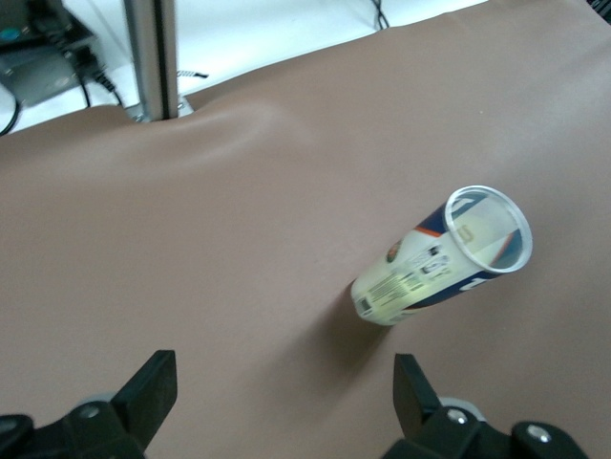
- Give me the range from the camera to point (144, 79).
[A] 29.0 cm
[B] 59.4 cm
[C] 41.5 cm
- C
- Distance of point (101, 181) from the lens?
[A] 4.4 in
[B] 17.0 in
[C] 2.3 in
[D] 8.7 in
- B
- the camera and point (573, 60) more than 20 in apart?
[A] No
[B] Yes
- B
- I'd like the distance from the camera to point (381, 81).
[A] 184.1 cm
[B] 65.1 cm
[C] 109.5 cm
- B
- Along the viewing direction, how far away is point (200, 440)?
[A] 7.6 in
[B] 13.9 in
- B
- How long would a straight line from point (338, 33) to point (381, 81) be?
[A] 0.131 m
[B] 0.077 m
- A
